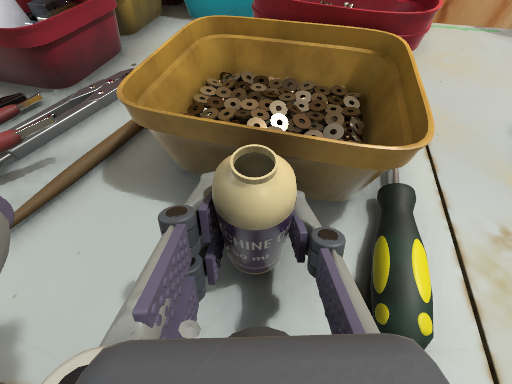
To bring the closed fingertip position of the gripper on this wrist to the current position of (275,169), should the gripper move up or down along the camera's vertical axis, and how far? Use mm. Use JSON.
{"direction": "up", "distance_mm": 23}

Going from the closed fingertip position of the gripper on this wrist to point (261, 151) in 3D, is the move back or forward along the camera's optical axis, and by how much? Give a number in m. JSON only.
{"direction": "back", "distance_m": 0.037}

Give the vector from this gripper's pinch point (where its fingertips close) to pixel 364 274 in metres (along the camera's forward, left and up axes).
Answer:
(0.019, -0.074, -0.041)

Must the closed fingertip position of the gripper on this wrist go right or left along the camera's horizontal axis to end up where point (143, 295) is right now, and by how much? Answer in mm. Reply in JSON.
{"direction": "left", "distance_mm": 27}

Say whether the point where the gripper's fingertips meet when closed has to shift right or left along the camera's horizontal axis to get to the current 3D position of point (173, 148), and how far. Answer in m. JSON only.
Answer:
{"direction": "left", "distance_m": 0.061}

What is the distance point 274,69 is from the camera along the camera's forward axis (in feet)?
0.817

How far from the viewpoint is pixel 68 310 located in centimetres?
13.8

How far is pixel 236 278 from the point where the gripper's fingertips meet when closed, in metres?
0.048

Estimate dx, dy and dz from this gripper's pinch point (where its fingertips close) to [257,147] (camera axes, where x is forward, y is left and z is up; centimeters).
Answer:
(-3.8, -0.2, 3.3)

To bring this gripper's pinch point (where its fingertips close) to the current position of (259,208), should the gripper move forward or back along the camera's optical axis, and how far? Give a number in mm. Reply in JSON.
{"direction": "back", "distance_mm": 45}

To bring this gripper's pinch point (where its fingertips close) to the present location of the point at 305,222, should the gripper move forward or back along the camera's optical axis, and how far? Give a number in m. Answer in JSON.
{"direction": "back", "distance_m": 0.023}

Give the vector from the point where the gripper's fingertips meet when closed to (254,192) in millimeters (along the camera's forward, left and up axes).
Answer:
(-46, 0, 15)

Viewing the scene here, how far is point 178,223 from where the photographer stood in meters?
0.086

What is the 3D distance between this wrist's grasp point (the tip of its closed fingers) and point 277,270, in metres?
0.046

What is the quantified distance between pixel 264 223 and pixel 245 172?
39mm

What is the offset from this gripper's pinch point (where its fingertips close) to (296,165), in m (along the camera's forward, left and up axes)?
(0.015, -0.027, 0.032)

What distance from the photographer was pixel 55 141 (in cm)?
22.8

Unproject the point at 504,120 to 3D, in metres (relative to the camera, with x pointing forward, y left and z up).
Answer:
(0.247, -0.273, 0.079)

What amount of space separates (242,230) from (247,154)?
1.48 inches

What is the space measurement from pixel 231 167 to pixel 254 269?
3.05 inches
